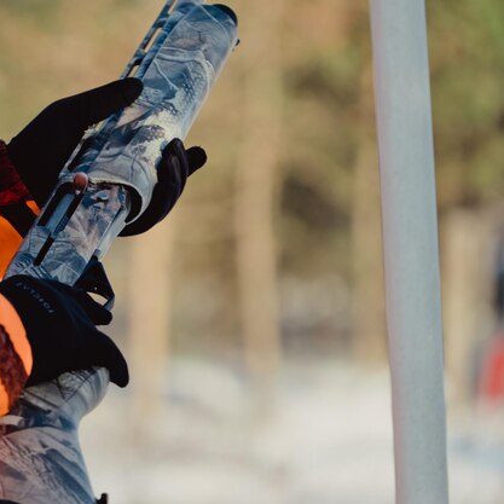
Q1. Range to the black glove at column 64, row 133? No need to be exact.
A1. ~192 centimeters

